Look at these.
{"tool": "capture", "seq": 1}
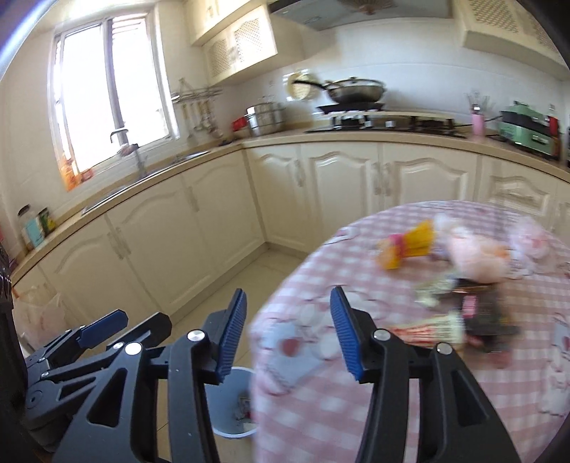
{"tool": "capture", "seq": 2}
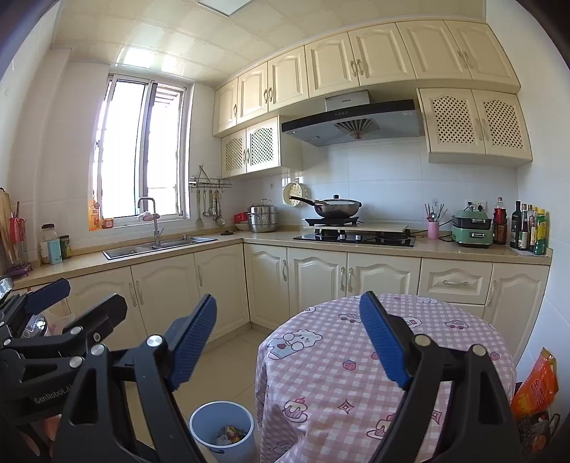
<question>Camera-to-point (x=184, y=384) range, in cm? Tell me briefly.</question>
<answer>98.7 cm, roughly.</answer>
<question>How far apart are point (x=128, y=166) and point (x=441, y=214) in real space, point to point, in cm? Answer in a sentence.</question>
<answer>That's roughly 243.8 cm.</answer>
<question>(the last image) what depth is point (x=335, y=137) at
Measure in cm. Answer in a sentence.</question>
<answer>I'd say 148.0 cm.</answer>
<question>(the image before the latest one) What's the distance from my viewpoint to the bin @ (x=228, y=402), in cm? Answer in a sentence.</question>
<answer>The camera is 61.1 cm from the bin @ (x=228, y=402).</answer>
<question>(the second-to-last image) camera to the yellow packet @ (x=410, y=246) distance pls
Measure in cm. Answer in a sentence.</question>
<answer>The yellow packet @ (x=410, y=246) sits about 22.3 cm away.</answer>
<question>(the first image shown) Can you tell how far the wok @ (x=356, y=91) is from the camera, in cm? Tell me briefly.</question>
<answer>Depth: 84.0 cm.</answer>
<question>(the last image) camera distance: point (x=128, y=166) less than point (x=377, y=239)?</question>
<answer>Nope</answer>
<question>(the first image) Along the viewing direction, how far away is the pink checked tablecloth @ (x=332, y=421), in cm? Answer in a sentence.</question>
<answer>I'd estimate 11.1 cm.</answer>
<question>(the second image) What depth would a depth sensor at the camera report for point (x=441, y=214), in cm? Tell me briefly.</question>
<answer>About 124.9 cm.</answer>
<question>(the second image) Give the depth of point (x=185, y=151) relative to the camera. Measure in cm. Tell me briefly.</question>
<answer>Close to 176.0 cm.</answer>
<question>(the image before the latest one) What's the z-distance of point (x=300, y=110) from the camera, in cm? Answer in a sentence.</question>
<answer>It's roughly 142.3 cm from the lens.</answer>
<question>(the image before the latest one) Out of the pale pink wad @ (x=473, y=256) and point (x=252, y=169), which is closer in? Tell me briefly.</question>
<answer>the pale pink wad @ (x=473, y=256)</answer>
